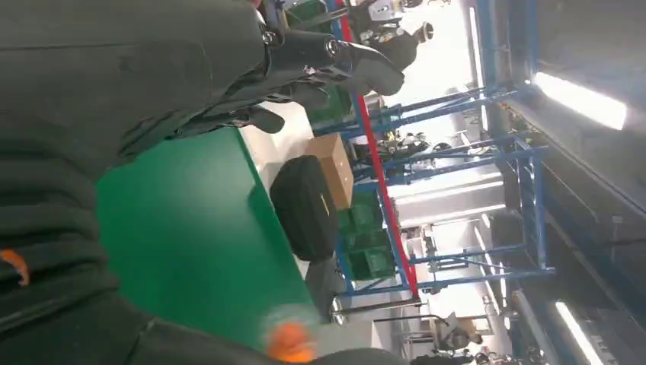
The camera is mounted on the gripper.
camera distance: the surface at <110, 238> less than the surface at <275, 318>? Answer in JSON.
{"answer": true}
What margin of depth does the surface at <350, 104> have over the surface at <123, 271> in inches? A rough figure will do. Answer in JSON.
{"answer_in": 76}
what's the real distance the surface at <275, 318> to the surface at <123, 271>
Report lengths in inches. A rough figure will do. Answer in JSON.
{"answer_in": 16}
